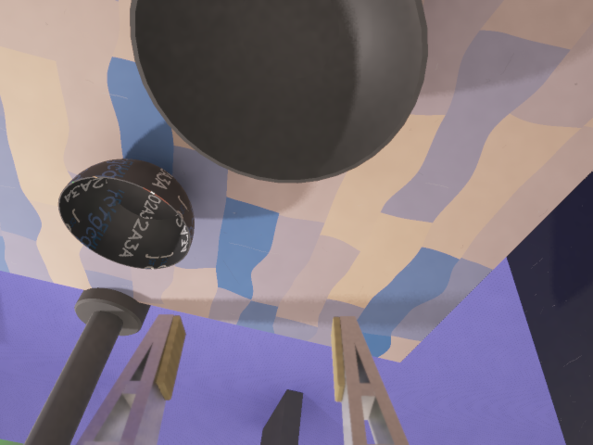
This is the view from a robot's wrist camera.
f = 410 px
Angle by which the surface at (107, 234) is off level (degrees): 72
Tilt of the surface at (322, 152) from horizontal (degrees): 68
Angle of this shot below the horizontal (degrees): 44
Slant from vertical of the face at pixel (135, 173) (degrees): 8
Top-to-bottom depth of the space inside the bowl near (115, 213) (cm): 5
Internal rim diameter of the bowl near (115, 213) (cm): 11
